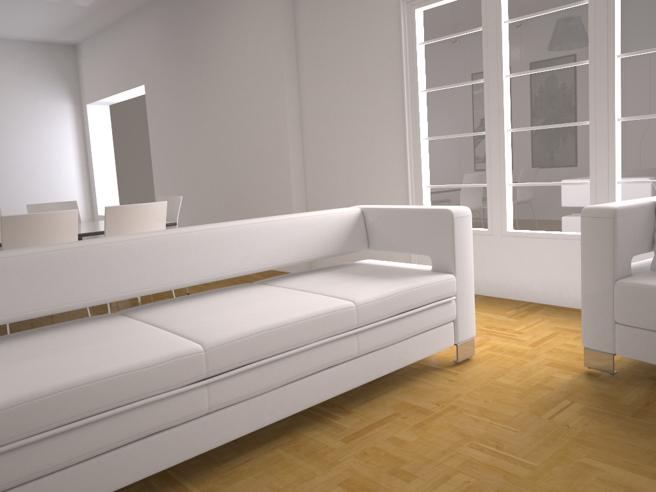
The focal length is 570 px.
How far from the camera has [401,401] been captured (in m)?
2.65

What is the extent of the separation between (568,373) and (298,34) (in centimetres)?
436

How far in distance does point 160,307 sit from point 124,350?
0.61m

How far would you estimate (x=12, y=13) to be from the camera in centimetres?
790

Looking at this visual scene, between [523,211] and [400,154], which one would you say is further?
[400,154]

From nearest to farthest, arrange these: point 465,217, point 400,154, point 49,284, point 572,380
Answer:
point 49,284 < point 572,380 < point 465,217 < point 400,154

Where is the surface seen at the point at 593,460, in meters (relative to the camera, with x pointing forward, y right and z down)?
(2.04, 0.95, 0.81)

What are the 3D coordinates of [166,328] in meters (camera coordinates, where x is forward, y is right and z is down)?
(2.20, -0.62, 0.37)

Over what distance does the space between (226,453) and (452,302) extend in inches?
54.0

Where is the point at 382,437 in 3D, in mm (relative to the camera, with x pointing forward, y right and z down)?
(2310, 220, 826)

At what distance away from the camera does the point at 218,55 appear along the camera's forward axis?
668 cm

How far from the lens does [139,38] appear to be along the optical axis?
8.11 metres

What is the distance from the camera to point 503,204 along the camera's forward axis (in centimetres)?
438

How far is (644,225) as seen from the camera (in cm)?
278

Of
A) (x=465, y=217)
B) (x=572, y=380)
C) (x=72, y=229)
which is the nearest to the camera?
(x=572, y=380)

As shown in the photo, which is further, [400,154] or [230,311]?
[400,154]

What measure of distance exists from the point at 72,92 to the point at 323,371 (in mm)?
9278

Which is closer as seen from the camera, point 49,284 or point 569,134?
point 49,284

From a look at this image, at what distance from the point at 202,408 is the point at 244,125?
4.87 meters

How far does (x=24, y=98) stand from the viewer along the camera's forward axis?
943cm

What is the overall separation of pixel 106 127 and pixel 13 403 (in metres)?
9.40

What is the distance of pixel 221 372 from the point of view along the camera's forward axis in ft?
6.69

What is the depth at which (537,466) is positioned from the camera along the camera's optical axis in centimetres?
203
